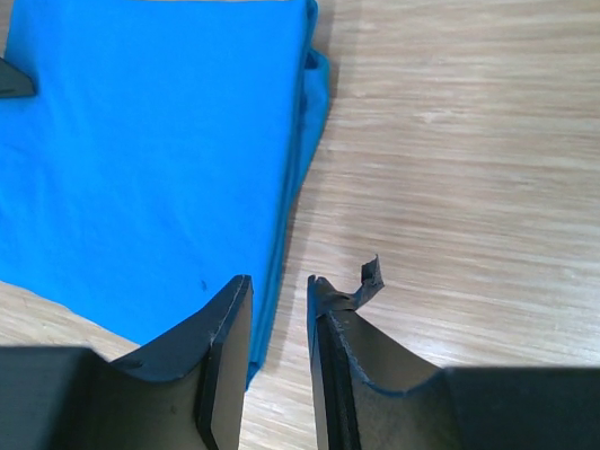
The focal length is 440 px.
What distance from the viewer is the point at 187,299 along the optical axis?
253 millimetres

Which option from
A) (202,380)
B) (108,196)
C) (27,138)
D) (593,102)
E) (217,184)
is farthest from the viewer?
(27,138)

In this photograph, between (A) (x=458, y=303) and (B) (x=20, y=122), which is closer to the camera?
(A) (x=458, y=303)

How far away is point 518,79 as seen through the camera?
0.21 metres

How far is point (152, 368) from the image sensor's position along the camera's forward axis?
0.07 meters

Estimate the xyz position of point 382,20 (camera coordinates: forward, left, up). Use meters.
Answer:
(0.233, -0.043, 0.106)

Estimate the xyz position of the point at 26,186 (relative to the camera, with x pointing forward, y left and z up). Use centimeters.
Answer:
(30.8, 19.5, 2.8)

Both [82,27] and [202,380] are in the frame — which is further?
[82,27]

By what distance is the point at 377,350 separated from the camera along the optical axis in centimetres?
8.6

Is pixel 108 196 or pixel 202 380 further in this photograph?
pixel 108 196

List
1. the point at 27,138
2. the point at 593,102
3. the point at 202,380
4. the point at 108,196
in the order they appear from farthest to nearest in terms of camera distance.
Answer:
the point at 27,138 → the point at 108,196 → the point at 593,102 → the point at 202,380

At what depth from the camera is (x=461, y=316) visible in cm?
22.1

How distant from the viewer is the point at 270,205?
23.0 centimetres

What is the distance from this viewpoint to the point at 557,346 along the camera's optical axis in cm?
20.6

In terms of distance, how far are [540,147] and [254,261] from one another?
0.15 metres

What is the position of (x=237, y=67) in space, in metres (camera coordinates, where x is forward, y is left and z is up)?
(0.237, 0.034, 0.084)

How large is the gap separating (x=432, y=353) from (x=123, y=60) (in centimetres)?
24.8

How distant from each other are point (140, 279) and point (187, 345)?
19.8 cm

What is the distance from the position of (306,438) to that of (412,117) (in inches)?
7.41

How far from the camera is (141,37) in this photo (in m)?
0.27

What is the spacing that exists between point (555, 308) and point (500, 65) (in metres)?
0.12

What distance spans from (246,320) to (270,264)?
0.11 metres

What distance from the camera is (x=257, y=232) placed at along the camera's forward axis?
0.23 m
